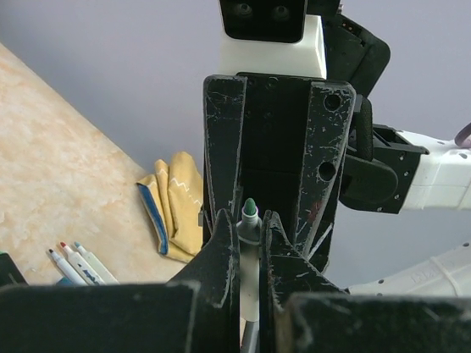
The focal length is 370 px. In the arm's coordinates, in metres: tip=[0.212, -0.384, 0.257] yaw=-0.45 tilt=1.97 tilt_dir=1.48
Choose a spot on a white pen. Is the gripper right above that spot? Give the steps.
White pen: pixel (89, 256)
Going straight down, the gripper lands: below the image
Gap right in the image ≈ -0.039 m
Gap up in the image ≈ 0.210 m
Image right, in the arm's axes = (cos(yaw), sin(yaw)) = (cos(-0.45), sin(-0.45)) = (0.900, -0.435)
Image up, in the arm's axes = (-sin(yaw), cos(yaw)) = (0.435, 0.900)
Move = gap right × image right + gap up × image up = -0.039 × (0.900, -0.435) + 0.210 × (0.435, 0.900) = (0.056, 0.206) m
Target = tip + move = (0.212, -0.384) + (0.056, 0.206) = (0.268, -0.178) m
Length of the move = √(0.056² + 0.206²) = 0.213 m
Lined up (within 0.02 m)? 0.213 ≥ 0.02, so no
